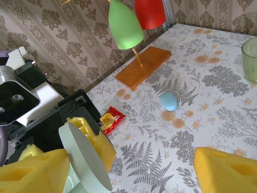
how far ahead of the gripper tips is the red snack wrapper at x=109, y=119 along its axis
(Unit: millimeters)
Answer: The red snack wrapper at x=109, y=119: 356 millimeters.
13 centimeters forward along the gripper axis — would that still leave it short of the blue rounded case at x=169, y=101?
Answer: Yes.
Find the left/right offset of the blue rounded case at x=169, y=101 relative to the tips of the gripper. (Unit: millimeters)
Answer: Should be 112 millimeters to the right.
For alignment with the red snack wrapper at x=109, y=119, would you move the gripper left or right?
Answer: From what I can see, left.
